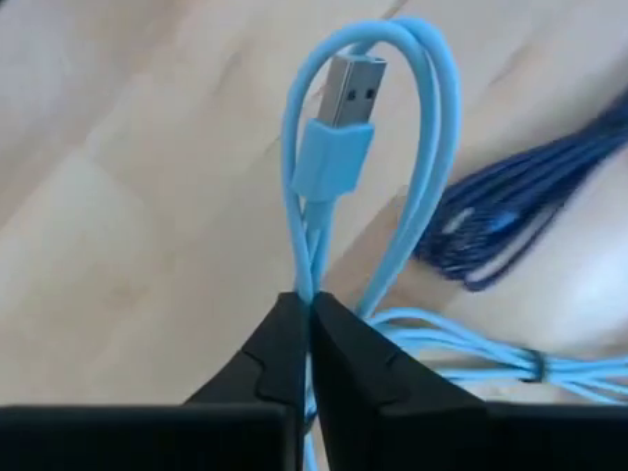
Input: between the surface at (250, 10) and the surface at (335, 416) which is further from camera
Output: the surface at (250, 10)
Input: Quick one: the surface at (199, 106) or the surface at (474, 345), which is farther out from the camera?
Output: the surface at (474, 345)
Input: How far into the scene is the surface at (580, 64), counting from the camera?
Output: ~176mm
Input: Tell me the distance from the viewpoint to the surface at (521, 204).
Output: ~169mm
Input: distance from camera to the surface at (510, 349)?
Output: ~190mm
